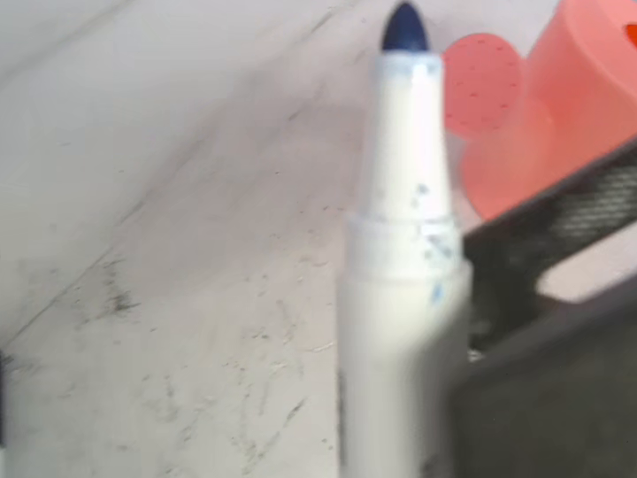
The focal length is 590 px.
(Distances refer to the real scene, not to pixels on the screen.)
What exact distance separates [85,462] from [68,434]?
0.040 feet

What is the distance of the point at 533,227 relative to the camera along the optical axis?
0.085 metres

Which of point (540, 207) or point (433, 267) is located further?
point (540, 207)

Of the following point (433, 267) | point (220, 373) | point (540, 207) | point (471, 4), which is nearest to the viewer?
point (433, 267)

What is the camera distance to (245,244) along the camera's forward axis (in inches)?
12.11

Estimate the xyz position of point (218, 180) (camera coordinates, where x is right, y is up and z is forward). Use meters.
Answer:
(-0.050, 0.029, 0.324)

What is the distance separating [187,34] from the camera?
0.374m

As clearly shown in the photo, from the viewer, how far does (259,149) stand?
13.48 inches

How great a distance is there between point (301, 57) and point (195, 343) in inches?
7.77

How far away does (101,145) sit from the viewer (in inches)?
12.45

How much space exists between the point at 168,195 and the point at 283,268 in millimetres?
66

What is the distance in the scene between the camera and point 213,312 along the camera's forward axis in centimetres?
28.5

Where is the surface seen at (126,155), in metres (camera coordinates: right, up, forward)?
(-0.093, 0.040, 0.317)

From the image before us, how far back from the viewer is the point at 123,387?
0.847 ft

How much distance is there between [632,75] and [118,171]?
0.842ft

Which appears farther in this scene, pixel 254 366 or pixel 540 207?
pixel 254 366

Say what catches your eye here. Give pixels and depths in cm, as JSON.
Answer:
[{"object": "watering can", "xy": [578, 88], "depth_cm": 27.8}, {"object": "slim white marker pen", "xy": [399, 346], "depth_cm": 5.5}]

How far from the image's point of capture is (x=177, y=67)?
357 mm
